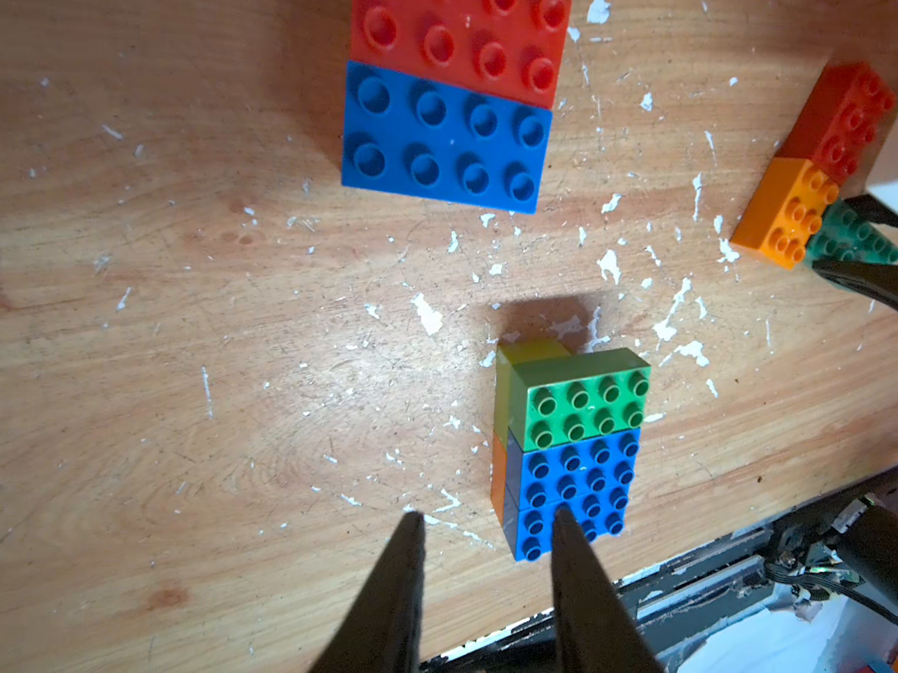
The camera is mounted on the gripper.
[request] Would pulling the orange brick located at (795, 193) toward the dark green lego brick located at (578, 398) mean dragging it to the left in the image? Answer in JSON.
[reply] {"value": "yes"}
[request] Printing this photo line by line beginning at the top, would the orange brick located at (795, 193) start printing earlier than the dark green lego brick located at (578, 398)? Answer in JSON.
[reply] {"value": "yes"}
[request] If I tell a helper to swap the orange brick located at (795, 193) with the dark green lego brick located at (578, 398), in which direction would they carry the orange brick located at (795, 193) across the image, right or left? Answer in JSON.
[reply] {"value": "left"}
